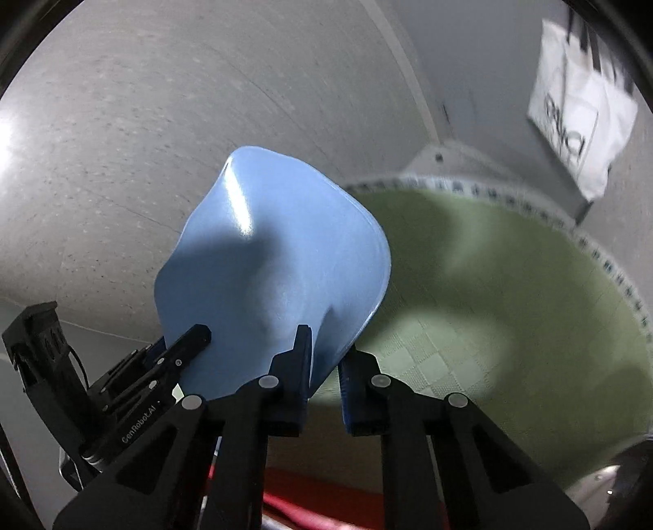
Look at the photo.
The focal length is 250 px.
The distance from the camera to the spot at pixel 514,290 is 112 mm.
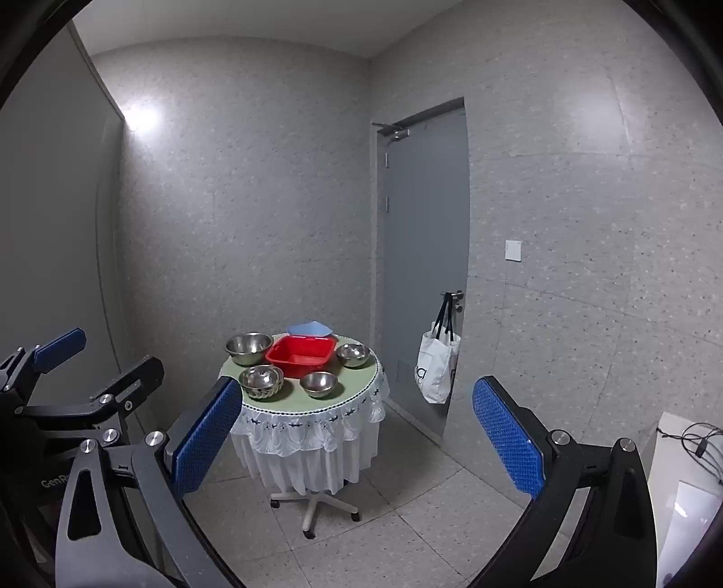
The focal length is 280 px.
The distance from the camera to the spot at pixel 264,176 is 1630 mm.
